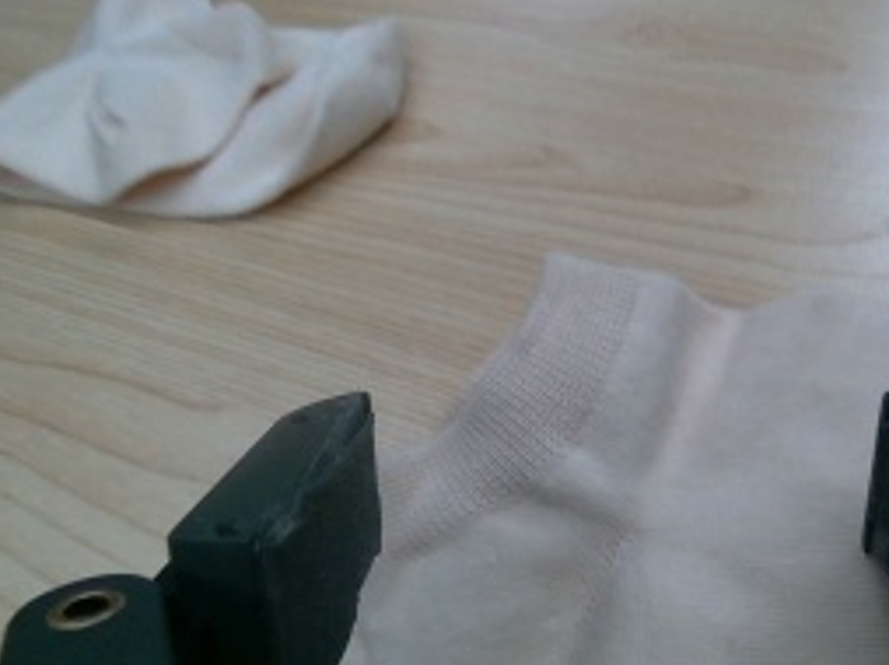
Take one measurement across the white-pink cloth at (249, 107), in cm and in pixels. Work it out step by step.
Physical size ~ 9.9 cm
Opposite edges: (25, 83), (384, 122)
Size in pixels = sqrt((384 - 25)**2 + (122 - 83)**2) = 361 px
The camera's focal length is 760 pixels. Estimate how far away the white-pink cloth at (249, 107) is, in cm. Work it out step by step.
Distance from the camera = focal length * physical size / size in pixels = 760 * 9.9 / 361 = 20.8 cm
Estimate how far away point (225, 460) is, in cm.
14.9
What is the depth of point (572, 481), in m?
0.126
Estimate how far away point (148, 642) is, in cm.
6.0
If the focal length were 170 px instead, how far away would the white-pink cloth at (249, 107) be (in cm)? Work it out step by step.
Distance from the camera = focal length * physical size / size in pixels = 170 * 9.9 / 361 = 4.7 cm
